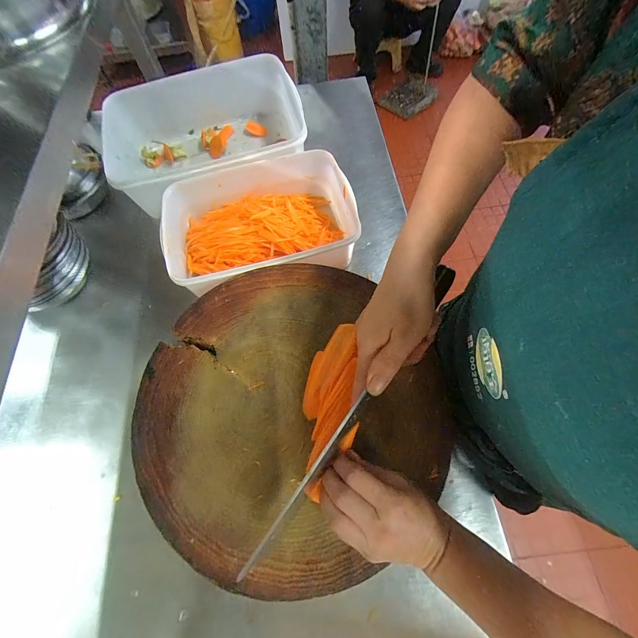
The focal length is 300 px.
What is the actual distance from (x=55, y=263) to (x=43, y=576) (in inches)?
18.34

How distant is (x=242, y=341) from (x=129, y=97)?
595 millimetres

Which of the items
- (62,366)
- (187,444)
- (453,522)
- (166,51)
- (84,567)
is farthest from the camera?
(166,51)

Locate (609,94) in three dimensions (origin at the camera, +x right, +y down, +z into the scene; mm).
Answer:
(167, -129, 172)

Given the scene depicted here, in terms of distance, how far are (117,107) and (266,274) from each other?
511 mm

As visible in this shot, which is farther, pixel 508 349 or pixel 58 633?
pixel 58 633

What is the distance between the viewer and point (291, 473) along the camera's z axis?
35.4 centimetres

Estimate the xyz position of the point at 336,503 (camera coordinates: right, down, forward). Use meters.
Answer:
(0.016, 0.172, 0.278)

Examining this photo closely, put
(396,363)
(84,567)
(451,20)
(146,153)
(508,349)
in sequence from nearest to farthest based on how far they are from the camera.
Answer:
(508,349)
(396,363)
(84,567)
(146,153)
(451,20)

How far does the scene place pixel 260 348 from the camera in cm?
41.6

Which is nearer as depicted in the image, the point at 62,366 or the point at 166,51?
the point at 62,366

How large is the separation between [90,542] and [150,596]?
11.7 cm

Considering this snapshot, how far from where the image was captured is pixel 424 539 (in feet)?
0.900

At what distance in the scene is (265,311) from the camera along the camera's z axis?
1.435ft

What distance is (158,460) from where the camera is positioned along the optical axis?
14.51 inches

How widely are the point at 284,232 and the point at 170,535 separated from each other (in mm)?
448

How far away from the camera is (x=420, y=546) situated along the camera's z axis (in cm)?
27.4

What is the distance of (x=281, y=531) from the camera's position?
13.03 inches

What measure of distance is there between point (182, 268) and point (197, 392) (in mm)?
223

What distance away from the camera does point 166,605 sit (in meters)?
0.388

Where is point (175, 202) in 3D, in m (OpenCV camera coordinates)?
(-0.273, -0.222, 0.568)

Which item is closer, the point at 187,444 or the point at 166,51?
the point at 187,444

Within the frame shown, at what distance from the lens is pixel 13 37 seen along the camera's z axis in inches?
18.27
